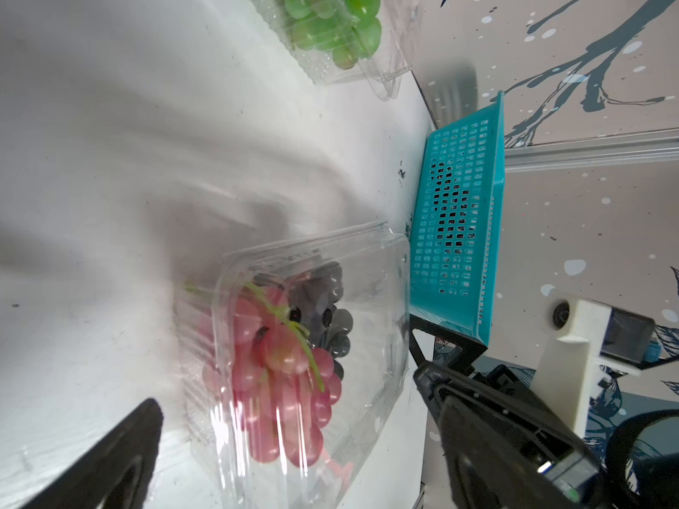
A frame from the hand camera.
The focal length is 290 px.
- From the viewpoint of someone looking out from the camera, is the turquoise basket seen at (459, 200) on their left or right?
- right
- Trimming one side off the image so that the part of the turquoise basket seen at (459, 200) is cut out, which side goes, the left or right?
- right
